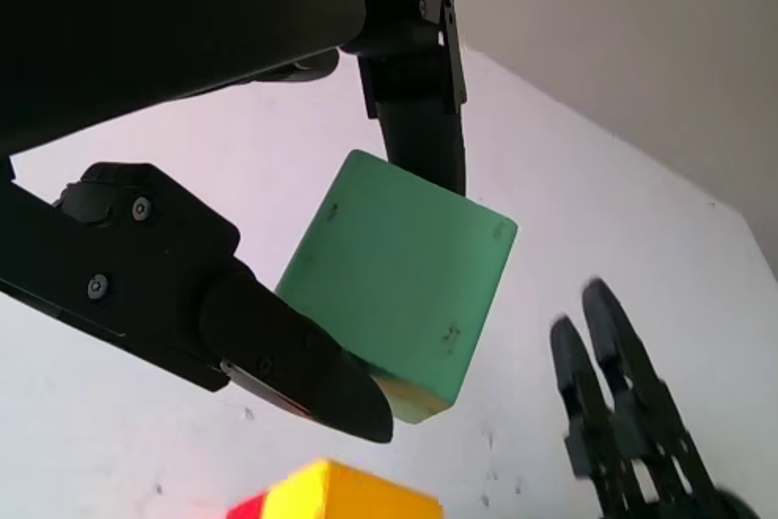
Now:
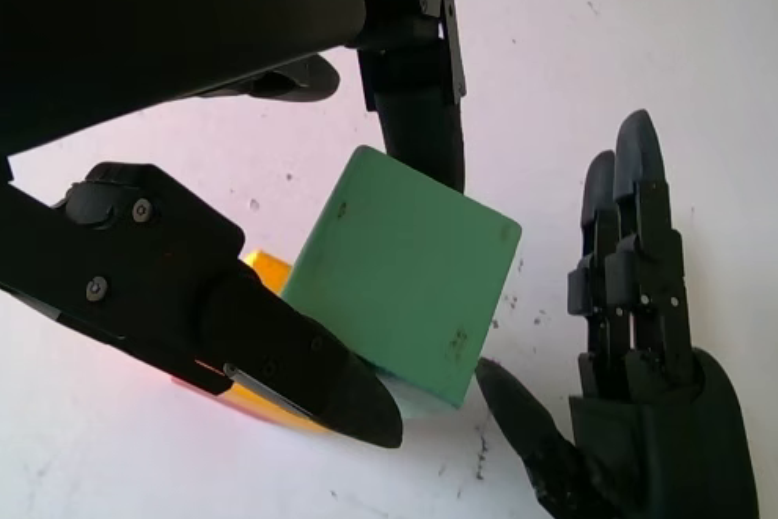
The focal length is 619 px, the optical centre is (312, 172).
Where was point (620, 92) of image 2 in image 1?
[521, 242]
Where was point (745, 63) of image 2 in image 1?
[599, 205]
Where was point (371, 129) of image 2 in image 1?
hidden
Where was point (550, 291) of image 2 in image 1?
[525, 439]
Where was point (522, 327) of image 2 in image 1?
[513, 482]
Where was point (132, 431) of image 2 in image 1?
out of view
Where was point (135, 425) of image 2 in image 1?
out of view
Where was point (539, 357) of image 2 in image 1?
[536, 509]
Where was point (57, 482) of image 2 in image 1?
out of view
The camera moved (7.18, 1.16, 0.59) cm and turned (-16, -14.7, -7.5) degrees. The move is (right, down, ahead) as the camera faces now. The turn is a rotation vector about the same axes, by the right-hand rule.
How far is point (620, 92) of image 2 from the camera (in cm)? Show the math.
Match in image 1: (521, 242)
Lens distortion: small
Corrected for the turn = (521, 242) rotated by (16, 14.7, 7.5) degrees = (719, 107)
Shift in x = 719 - 620 = 99 px
Pixels from centre = 719 - 312 = 407 px
Depth = (focal length * move right - pixels from centre * move ahead) / shift = (619 * 7.18 - 407 * 0.59) / 99 = (4444.42 - 240.13) / 99 = 4204.29 / 99 = 42.5 cm
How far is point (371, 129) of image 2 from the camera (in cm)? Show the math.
Match in image 1: hidden, so can't triangulate
Depth ≈ 36.1 cm
